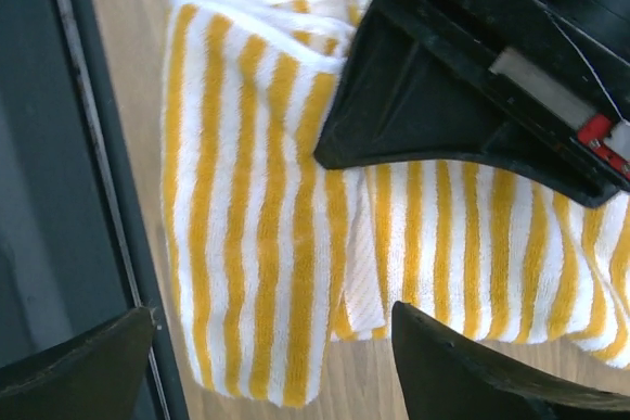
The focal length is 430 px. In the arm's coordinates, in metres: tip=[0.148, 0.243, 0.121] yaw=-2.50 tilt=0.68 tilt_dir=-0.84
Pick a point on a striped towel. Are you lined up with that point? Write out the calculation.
Striped towel: pixel (294, 255)
Where the gripper would land if lowered vertically: (284, 271)
Offset right in the picture ~ 0.005 m
Offset up in the picture ~ 0.008 m
Picture right, in the arm's axes = (cos(yaw), sin(yaw)) = (cos(-2.50), sin(-2.50)) = (-0.801, -0.598)
Picture up, in the arm's axes = (-sin(yaw), cos(yaw)) = (0.598, -0.801)
Move = offset right * picture right + offset up * picture up = 0.005 * (-0.801, -0.598) + 0.008 * (0.598, -0.801) = (0.001, -0.009) m
Goal = tip + move = (0.148, 0.243) + (0.001, -0.009) = (0.149, 0.234) m
Length of the move = sqrt(0.001**2 + (-0.009)**2) = 0.009 m
Lined up (within 0.02 m)? 0.009 < 0.02, so yes
